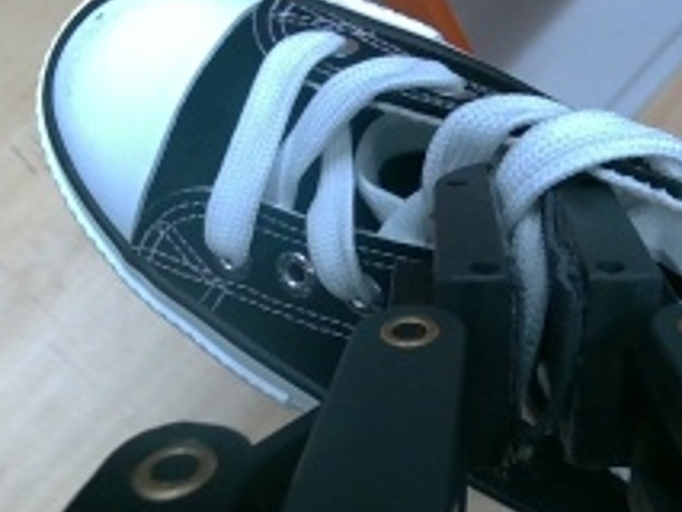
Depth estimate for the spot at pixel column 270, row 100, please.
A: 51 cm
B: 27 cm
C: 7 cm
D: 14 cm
D
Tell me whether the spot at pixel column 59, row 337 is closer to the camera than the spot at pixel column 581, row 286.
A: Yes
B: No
B
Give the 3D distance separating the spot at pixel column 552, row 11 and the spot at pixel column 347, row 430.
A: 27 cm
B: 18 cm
A
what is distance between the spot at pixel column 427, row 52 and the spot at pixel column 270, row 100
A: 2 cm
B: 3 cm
B
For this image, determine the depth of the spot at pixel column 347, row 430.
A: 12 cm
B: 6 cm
B
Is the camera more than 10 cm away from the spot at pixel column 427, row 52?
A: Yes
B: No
A
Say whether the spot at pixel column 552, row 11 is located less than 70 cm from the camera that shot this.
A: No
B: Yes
B
